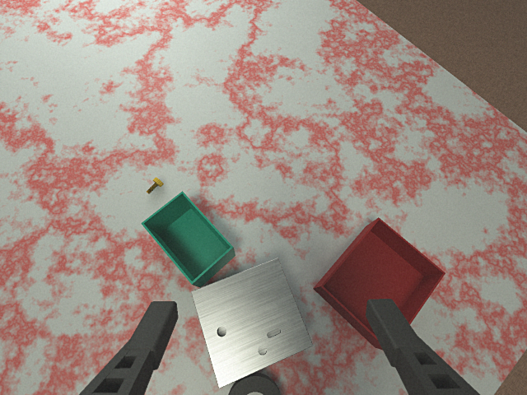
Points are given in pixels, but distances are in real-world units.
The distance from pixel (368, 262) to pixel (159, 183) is 29.5 cm.
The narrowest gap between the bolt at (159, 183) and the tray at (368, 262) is 24.1 cm.
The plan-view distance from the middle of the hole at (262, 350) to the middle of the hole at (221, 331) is 4.5 cm.
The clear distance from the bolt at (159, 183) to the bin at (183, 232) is 4.8 cm.
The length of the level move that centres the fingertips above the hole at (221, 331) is 4.3 cm.
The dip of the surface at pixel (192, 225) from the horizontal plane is 0 deg.
